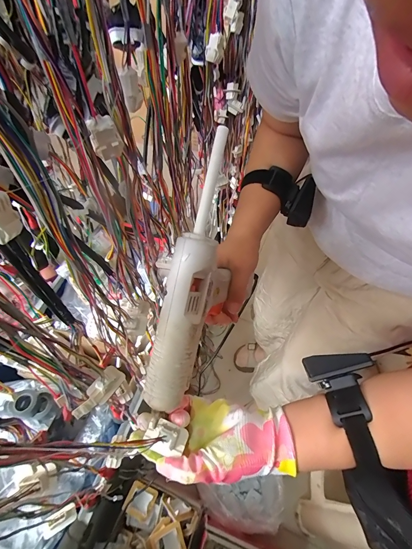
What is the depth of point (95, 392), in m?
0.318
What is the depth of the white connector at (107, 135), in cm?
23.1
